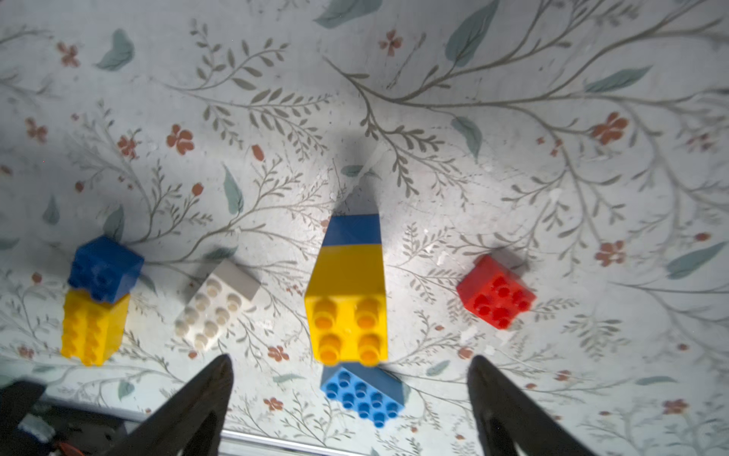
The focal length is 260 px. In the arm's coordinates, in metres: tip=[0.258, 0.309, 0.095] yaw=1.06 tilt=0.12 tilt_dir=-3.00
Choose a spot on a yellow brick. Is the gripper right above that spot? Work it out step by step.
Yellow brick: at (345, 292)
Going straight down, the gripper lands at: (356, 349)
Gap right in the image: about -0.005 m
Gap up in the image: about 0.023 m
Image right, in the arm's axes = (cos(yaw), sin(yaw)) = (cos(1.06), sin(1.06)) = (0.489, 0.872)
Image up, in the arm's axes = (-sin(yaw), cos(yaw)) = (-0.872, 0.489)
Move = gap right * image right + gap up * image up = -0.005 * (0.489, 0.872) + 0.023 * (-0.872, 0.489) = (-0.023, 0.007) m
Goal = tip + move = (0.258, 0.309) + (-0.023, 0.007) = (0.235, 0.316) m
Distance to move = sqrt((-0.023)^2 + 0.007^2) = 0.024 m
Lined up (within 0.02 m)? 0.024 >= 0.02, so no
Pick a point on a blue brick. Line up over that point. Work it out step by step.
Blue brick: at (107, 266)
Going straight down, the gripper lands at: (356, 349)
Gap right in the image: about -0.173 m
Gap up in the image: about -0.008 m (measured in the arm's xy plane; from this camera angle, the point appears above the landing spot)
Image right, in the arm's axes = (cos(yaw), sin(yaw)) = (cos(1.06), sin(1.06)) = (0.489, 0.872)
Image up, in the arm's axes = (-sin(yaw), cos(yaw)) = (-0.872, 0.489)
Move = gap right * image right + gap up * image up = -0.173 * (0.489, 0.872) + (-0.008) * (-0.872, 0.489) = (-0.078, -0.155) m
Goal = tip + move = (0.258, 0.309) + (-0.078, -0.155) = (0.180, 0.154) m
Distance to move = sqrt((-0.078)^2 + (-0.155)^2) = 0.174 m
Lined up to begin with (within 0.02 m)? 0.174 >= 0.02, so no
